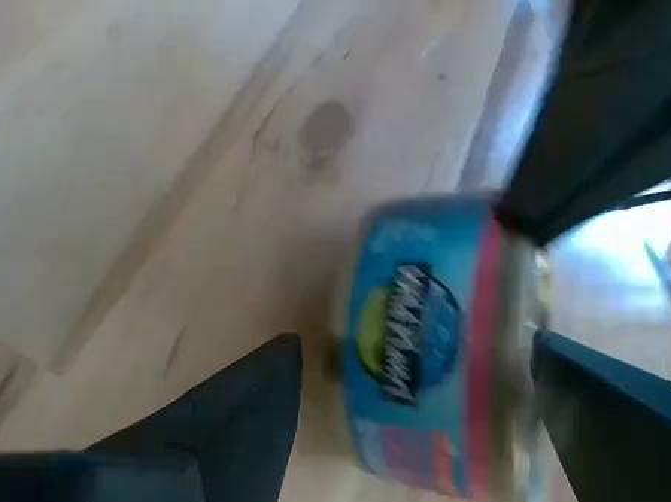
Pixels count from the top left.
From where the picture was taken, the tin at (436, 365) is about 10 cm away.
